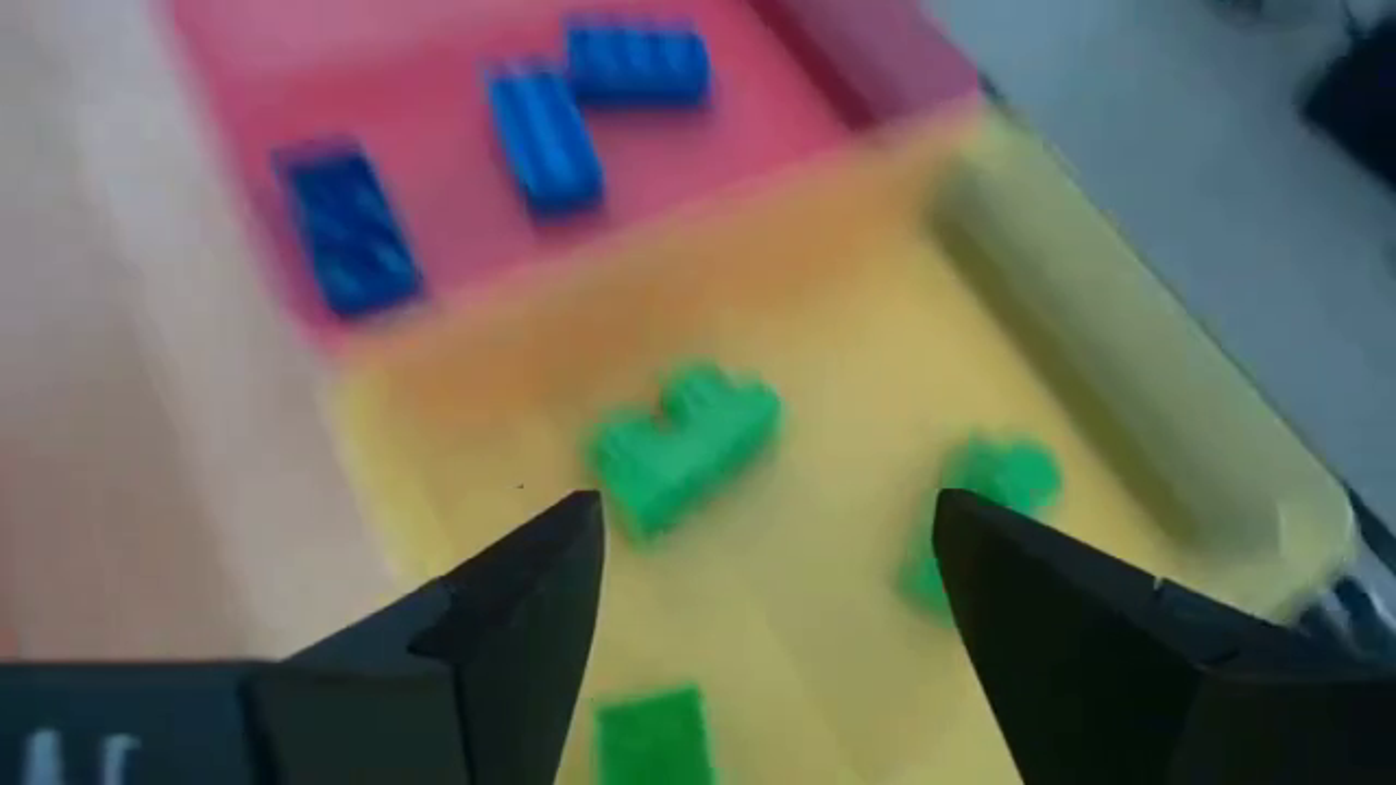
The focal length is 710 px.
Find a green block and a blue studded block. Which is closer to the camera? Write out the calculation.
Green block: pixel (651, 729), depth ≈ 18.4 cm
Blue studded block: pixel (550, 153), depth ≈ 27.4 cm
Depths: 18.4 < 27.4
Closer: green block
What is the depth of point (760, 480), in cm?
25.6
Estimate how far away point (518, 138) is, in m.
0.276
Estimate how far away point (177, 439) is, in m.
0.232
